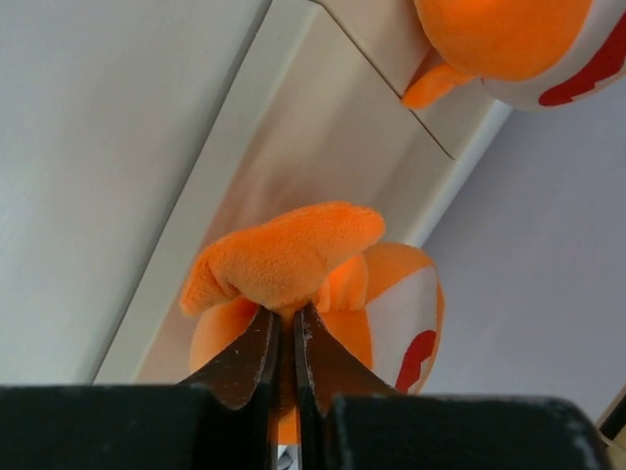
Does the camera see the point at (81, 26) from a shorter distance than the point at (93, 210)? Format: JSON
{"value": true}
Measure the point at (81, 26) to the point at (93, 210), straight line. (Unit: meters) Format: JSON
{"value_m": 0.064}
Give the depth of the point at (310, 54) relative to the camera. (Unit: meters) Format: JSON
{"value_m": 0.169}
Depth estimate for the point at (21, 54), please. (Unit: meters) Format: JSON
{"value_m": 0.119}
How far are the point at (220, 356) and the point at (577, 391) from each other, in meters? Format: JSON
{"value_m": 0.512}
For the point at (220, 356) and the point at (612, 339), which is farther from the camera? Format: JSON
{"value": "point at (612, 339)"}
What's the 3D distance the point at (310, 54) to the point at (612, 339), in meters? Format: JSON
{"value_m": 0.476}
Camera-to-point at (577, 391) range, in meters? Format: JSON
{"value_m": 0.469}
